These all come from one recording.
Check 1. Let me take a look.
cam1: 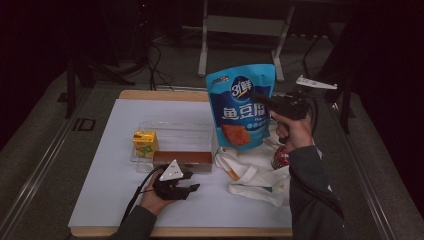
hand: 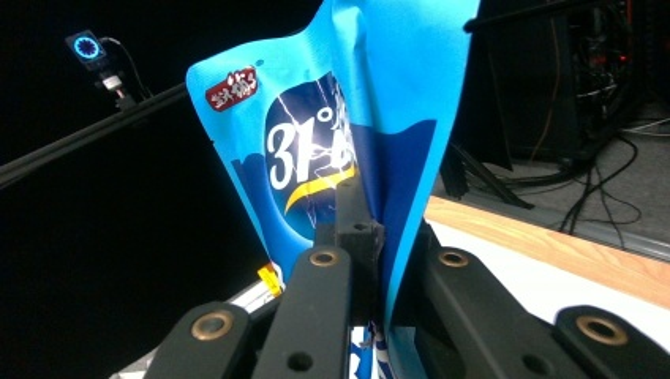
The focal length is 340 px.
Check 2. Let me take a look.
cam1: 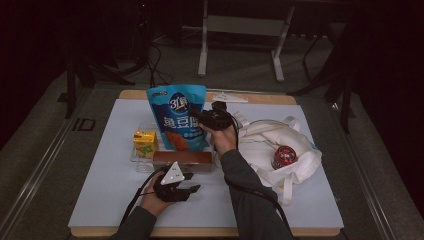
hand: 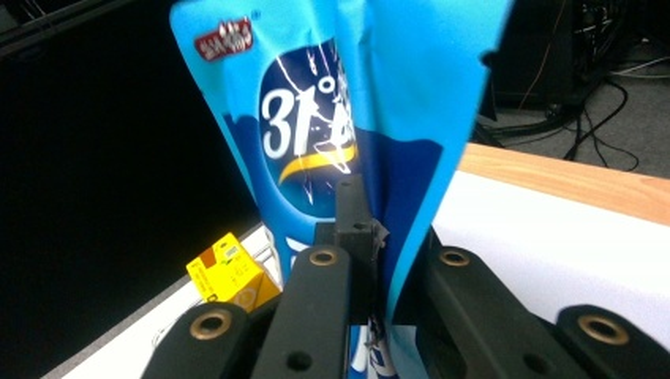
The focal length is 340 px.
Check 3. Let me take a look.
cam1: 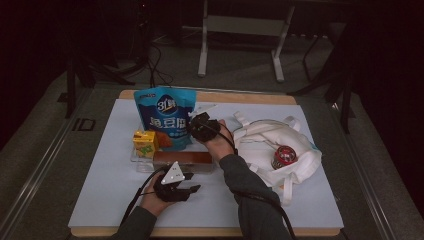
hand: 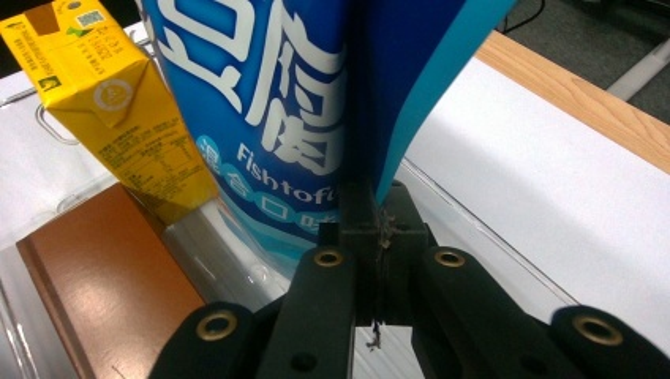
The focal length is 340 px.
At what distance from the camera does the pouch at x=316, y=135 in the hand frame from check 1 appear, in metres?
roughly 0.131 meters

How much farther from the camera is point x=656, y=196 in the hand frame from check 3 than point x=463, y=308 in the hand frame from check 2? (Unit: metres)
0.175 meters

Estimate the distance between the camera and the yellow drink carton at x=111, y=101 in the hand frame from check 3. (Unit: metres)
roughly 0.136 meters

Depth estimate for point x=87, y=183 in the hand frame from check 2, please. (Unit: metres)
roughly 0.905 meters

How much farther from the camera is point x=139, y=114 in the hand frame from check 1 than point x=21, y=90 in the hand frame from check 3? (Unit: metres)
0.753 meters

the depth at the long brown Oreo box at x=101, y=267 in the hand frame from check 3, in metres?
roughly 0.144 meters

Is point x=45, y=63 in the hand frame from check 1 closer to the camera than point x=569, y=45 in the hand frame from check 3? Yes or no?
yes

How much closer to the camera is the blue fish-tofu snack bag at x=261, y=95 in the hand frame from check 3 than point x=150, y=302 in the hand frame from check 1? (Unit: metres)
1.126 meters

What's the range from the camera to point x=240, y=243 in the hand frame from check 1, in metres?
roughly 1.304 meters

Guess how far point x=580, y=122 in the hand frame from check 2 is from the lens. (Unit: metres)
roughly 1.360 meters

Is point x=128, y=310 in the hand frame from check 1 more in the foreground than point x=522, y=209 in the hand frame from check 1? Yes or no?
yes

